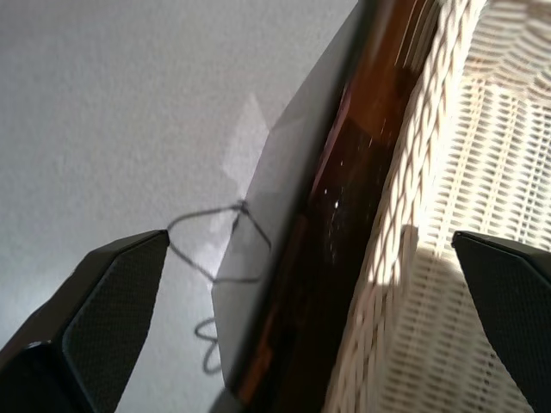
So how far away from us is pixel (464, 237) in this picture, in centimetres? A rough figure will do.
10 centimetres
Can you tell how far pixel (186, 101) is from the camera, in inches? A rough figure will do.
22 inches
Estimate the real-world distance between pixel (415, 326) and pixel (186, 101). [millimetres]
487 millimetres
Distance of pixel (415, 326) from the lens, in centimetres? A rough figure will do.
19 centimetres
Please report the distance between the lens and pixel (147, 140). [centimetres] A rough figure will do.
54 centimetres
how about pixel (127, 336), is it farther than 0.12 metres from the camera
no
